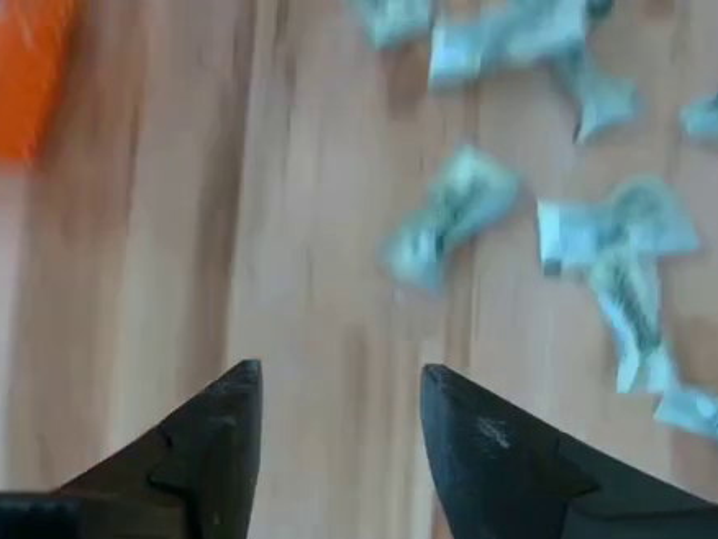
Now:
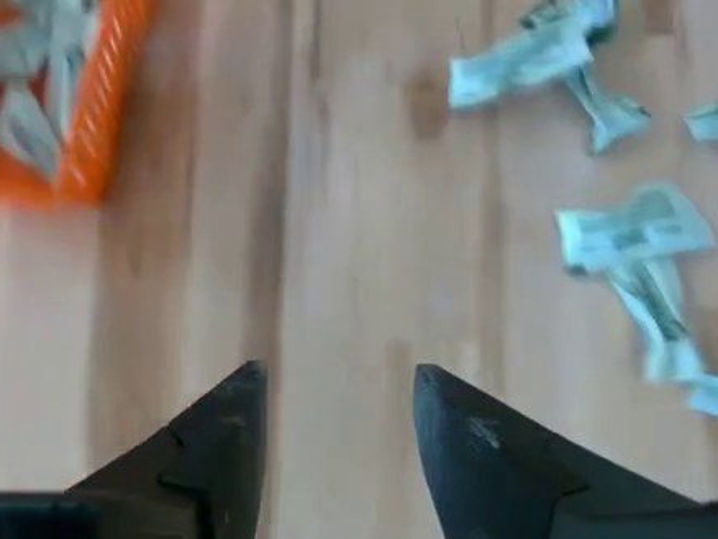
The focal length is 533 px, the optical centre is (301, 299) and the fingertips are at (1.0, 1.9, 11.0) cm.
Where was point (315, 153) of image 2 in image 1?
[277, 120]
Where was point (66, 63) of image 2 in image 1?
out of view
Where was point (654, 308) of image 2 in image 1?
[631, 314]
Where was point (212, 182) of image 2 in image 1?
[158, 146]
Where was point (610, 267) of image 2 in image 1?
[588, 266]
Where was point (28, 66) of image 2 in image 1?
out of view
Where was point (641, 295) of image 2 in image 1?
[618, 298]
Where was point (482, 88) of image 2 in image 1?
[465, 60]
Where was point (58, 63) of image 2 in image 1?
out of view
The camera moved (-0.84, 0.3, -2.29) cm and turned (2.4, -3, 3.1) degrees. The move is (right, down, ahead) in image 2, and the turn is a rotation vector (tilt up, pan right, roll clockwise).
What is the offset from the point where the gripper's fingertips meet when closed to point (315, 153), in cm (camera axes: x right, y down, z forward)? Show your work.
Match in image 1: (277, 120)
Lens distortion: small
With the camera's turn undone = (277, 120) rotated by (-2.4, 3, -3.1) degrees = (296, 146)
Shift in x = 296 - 315 = -19 px
Pixels from centre = 296 - 301 = -5 px
Depth = (focal length * move right - pixels from centre * move ahead) / shift = (533 * (-0.84) - (-5) * (-2.29)) / (-19) = (-447.72 - 11.45) / (-19) = -459.17 / (-19) = 24.2 cm
Right of the camera = (x - centre x) * depth / focal length = (315 - 301) * 24.2 / 533 = 0.6 cm
Down from the camera = (y - centre y) * depth / focal length = (153 - 299) * 24.2 / 533 = -6.6 cm
Offset = (right, down, depth) - fingertips = (0.6, -6.6, 24.2) - (1.0, 1.9, 11.0) = (-0.4, -8.5, 13.2) cm
Between the fingers? no
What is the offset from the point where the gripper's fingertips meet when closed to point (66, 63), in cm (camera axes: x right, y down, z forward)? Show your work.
Match in image 1: out of view, so can't triangulate
Estimated depth ≈ 23.8 cm
Right of the camera ≈ -10.6 cm
Down from the camera ≈ -10.7 cm
Offset = (right, down, depth) - fingertips = (-10.6, -10.7, 23.8) - (1.0, 1.9, 11.0) = (-11.6, -12.6, 12.8) cm
Between the fingers? no
